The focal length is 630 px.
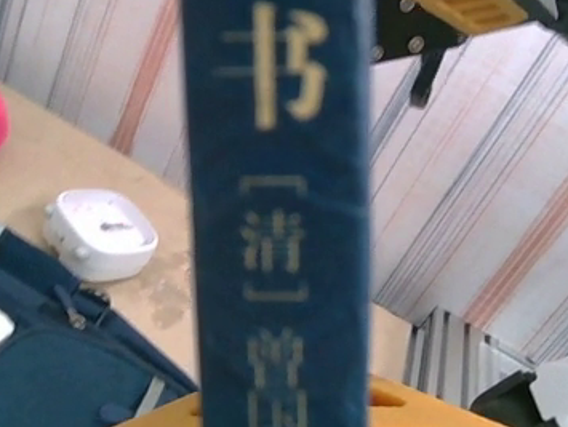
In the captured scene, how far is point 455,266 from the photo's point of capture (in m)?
0.80

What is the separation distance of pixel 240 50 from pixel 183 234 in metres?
0.67

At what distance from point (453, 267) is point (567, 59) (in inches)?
11.24

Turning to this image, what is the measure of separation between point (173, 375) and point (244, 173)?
46.5 cm

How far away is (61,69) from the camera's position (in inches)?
32.81

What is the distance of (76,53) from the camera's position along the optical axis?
2.684 ft

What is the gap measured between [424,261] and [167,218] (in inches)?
12.96

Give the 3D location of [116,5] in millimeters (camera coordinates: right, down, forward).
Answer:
(-212, -262, 775)

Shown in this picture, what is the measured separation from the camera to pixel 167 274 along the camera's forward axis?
643 millimetres

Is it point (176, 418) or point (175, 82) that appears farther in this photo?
point (175, 82)

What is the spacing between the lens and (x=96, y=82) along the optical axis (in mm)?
827

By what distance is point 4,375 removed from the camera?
39.6cm

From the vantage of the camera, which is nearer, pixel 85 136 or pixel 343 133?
pixel 343 133

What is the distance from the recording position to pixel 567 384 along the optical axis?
46.0cm

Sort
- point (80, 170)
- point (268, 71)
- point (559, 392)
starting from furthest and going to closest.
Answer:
point (80, 170) > point (559, 392) > point (268, 71)

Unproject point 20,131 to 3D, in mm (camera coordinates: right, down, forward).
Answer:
(-305, -94, 719)

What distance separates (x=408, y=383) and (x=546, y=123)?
0.32 m

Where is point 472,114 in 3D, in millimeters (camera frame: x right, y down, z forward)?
(216, -114, 709)

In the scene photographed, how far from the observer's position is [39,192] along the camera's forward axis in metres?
0.65

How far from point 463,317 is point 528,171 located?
0.22 meters

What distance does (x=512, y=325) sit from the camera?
0.81 metres

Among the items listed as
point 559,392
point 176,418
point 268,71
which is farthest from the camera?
point 559,392

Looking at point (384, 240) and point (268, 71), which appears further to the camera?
point (384, 240)
